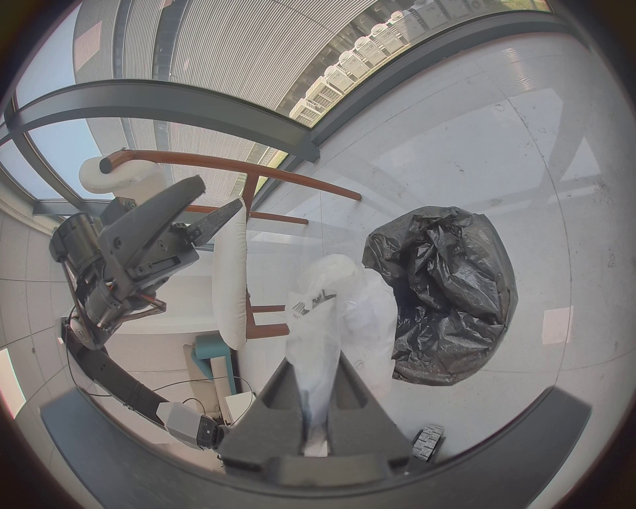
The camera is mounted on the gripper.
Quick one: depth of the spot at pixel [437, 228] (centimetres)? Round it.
18

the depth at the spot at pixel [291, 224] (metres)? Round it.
1.03

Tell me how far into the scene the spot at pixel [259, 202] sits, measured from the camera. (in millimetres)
1515

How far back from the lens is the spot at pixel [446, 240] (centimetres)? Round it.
17

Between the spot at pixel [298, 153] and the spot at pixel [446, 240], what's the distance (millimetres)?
836

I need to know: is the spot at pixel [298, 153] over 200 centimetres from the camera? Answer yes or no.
no

